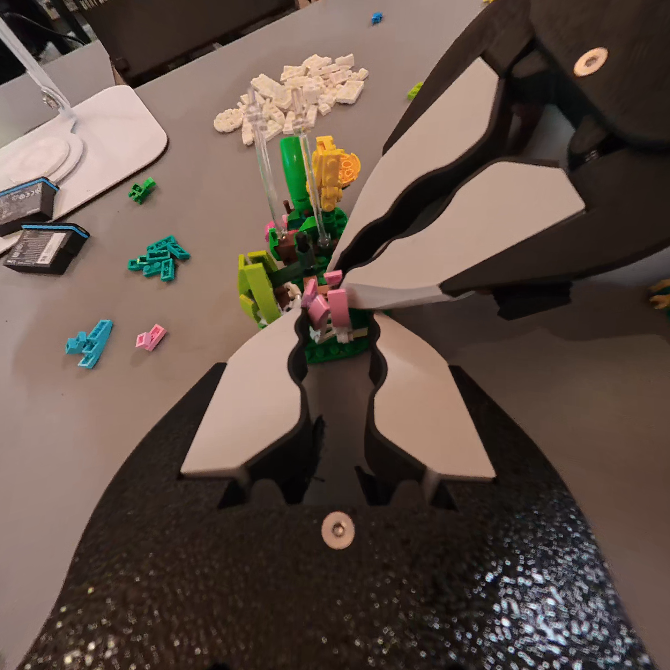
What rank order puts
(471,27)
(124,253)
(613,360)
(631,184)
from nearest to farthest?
1. (631,184)
2. (471,27)
3. (613,360)
4. (124,253)

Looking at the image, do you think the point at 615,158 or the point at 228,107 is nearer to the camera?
the point at 615,158

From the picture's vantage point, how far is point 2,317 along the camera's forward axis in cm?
21.2

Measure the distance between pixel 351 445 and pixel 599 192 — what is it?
0.415 feet

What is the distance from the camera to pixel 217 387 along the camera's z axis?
8.4 cm

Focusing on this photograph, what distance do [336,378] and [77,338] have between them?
173 millimetres

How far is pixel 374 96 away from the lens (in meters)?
0.238

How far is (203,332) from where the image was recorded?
177 millimetres

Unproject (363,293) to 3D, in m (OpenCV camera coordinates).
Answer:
(0.012, -0.017, 0.117)

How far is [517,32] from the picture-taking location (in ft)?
0.273

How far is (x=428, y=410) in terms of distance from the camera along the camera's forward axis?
0.253 ft

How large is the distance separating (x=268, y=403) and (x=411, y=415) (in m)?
0.039

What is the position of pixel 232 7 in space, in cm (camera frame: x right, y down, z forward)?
(-13.3, -42.3, 36.3)

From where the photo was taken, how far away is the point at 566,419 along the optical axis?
12.7cm

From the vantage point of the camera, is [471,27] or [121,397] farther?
[121,397]

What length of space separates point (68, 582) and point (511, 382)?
15.9 cm

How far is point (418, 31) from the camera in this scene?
0.264 metres
